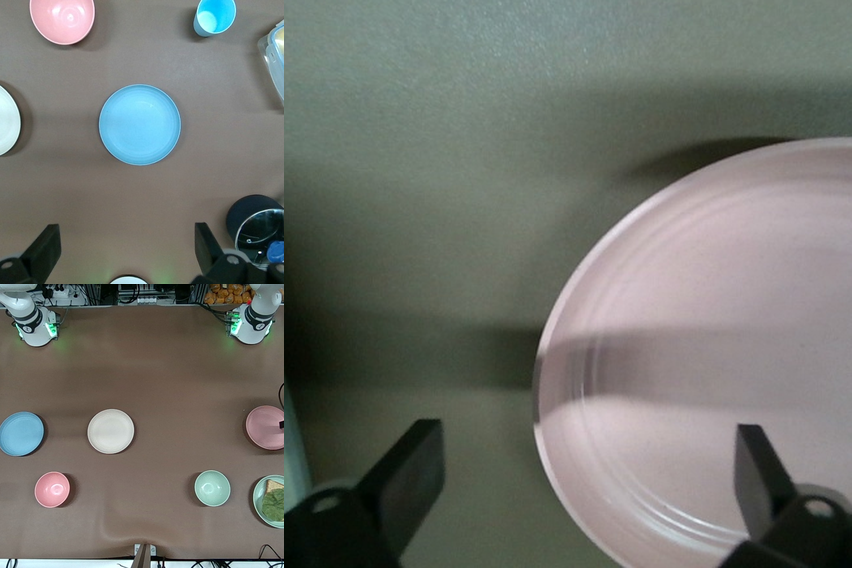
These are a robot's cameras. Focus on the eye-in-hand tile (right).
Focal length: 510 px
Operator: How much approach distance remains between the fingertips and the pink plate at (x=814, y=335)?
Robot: 3 cm from the fingertips.
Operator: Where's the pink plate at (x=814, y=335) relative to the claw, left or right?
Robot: I'd say right.
